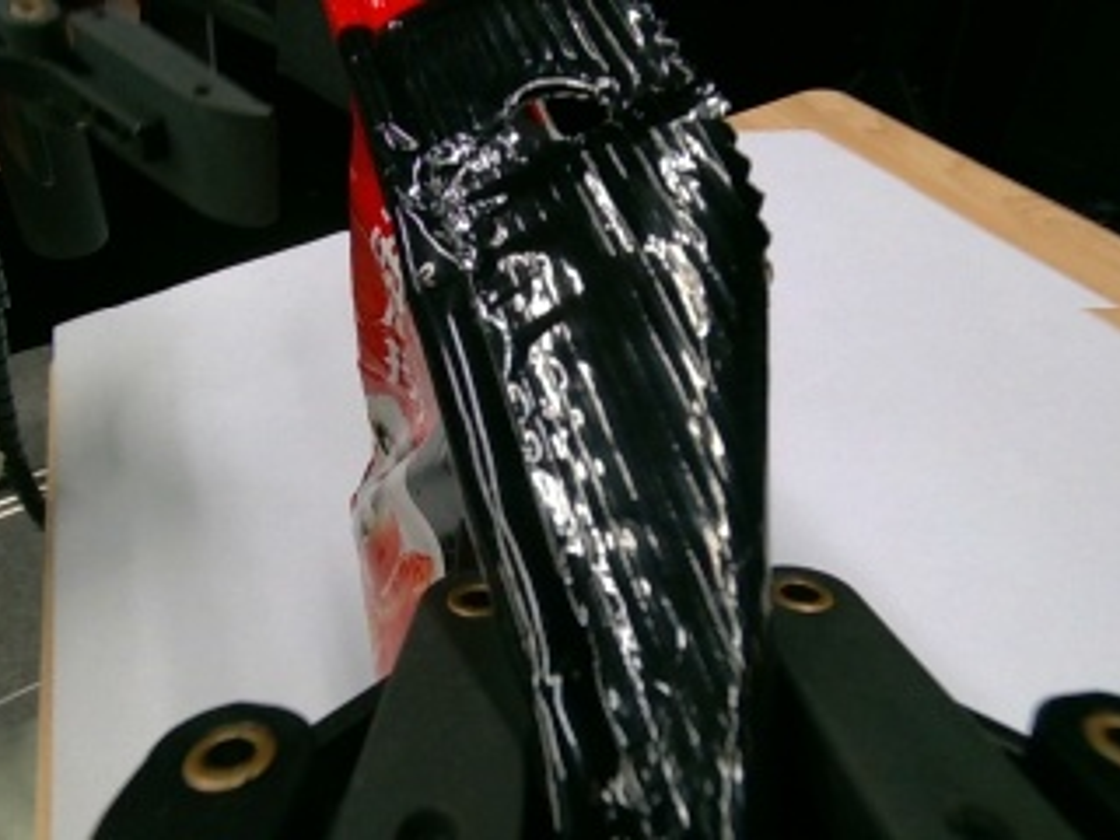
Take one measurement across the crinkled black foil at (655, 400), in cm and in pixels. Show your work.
Real size ≈ 3.0 cm
Edge pixels: (454, 454), (765, 372)
Size in the image = √((765 - 454)² + (454 - 372)²) = 322 px
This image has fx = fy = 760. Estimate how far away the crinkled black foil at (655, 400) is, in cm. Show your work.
Depth = focal length × real size / size in the image = 760 × 3.0 / 322 = 7.1 cm
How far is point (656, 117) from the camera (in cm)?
7.7
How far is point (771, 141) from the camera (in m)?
0.52
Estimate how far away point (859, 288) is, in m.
0.41
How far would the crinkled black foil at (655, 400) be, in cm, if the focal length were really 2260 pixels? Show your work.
Depth = focal length × real size / size in the image = 2260 × 3.0 / 322 = 21.1 cm
